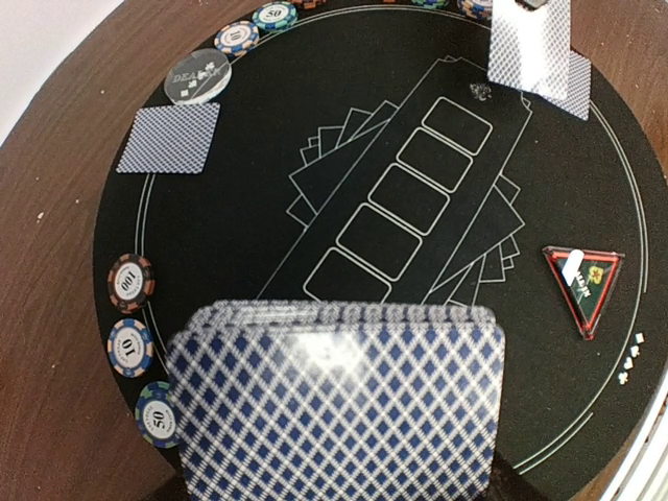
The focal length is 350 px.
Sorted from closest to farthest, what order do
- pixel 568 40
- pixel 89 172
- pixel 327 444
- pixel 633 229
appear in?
pixel 327 444 < pixel 568 40 < pixel 633 229 < pixel 89 172

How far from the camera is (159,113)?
250mm

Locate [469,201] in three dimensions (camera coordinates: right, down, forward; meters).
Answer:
(0.084, -0.039, 0.220)

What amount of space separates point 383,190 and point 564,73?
0.15m

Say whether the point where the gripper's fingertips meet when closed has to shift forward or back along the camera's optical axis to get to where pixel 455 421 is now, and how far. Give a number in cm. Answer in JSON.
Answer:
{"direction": "back", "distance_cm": 3.0}

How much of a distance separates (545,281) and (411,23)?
0.24m

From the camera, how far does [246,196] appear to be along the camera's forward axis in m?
0.23

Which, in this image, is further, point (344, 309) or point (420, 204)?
point (420, 204)

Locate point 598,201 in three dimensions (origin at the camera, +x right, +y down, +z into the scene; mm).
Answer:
(192, -44, 214)

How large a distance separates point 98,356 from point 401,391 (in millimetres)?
256

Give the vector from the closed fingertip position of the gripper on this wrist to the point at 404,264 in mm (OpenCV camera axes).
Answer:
(37, -51, 121)

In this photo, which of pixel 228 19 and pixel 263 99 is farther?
pixel 228 19

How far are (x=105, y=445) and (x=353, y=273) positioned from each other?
231 mm

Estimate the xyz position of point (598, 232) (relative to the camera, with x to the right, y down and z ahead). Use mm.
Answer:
(187, -21, 210)

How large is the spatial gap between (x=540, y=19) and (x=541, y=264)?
16.6 centimetres

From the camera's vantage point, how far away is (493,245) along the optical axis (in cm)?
21.3

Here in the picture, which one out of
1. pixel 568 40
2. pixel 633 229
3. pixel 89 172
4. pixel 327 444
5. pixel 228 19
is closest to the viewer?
pixel 327 444

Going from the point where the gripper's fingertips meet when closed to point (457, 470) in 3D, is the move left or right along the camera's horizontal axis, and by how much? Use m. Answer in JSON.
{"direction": "right", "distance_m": 0.023}

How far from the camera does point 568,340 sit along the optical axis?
0.20 meters

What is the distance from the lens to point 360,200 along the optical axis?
0.23 metres

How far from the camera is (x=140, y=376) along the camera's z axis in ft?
0.69

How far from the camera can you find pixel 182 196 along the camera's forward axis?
0.23 meters

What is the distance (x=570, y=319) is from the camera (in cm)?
19.9

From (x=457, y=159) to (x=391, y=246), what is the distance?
0.08m

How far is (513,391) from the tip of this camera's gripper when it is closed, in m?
0.15

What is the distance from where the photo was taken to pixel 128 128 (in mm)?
254
